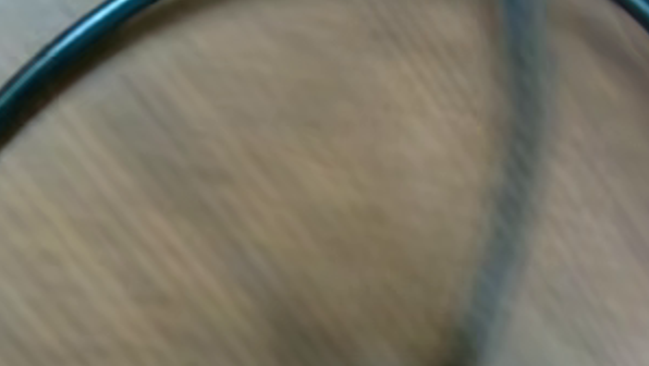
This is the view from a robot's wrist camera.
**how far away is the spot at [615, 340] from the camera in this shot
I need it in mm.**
116 mm

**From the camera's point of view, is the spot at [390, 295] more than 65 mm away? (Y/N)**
Y

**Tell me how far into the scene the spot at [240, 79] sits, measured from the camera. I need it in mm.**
96 mm

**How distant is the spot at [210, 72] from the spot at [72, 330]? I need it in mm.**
40 mm

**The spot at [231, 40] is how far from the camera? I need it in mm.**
96 mm

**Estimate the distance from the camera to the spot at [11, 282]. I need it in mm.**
89 mm

